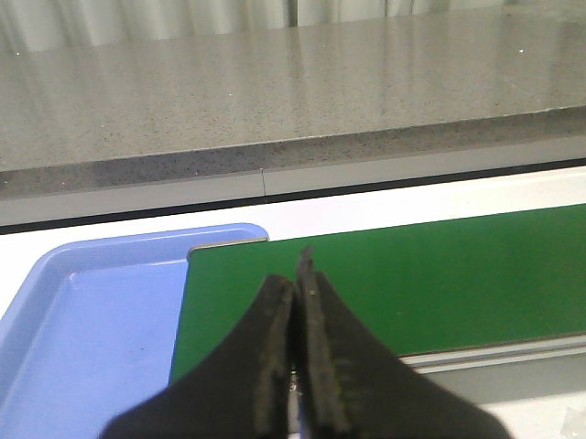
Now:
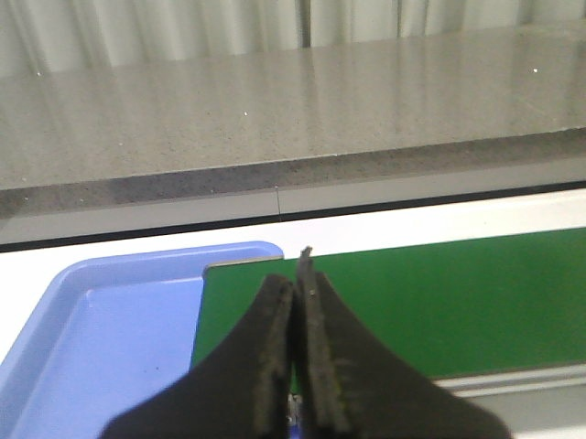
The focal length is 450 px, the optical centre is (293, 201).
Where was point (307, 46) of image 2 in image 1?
[293, 25]
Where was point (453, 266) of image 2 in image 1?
[435, 246]
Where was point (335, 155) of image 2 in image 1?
[320, 137]
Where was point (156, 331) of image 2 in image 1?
[141, 313]
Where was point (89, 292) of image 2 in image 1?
[73, 275]
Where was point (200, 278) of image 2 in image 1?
[183, 260]
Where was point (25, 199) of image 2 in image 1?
[4, 183]
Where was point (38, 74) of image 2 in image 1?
[17, 54]
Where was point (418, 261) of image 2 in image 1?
[401, 241]
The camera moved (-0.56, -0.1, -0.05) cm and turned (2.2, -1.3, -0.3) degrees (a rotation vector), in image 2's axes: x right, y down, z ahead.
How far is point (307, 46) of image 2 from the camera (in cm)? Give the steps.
In image 1: (293, 25)
Lens distortion: small
With the camera's turn undone = (293, 25) rotated by (-2.2, 1.3, 0.3) degrees = (304, 45)
Parallax in x = 304 - 307 = -3 px, too small to triangulate
Depth by eye ≈ 106.0 cm
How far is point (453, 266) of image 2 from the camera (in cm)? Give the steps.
In image 1: (435, 246)
Lens distortion: small
With the camera's turn undone = (435, 246) rotated by (-2.2, 1.3, 0.3) degrees = (447, 265)
Parallax in x = 447 - 453 = -6 px, too small to triangulate
Depth by eye ≈ 40.8 cm
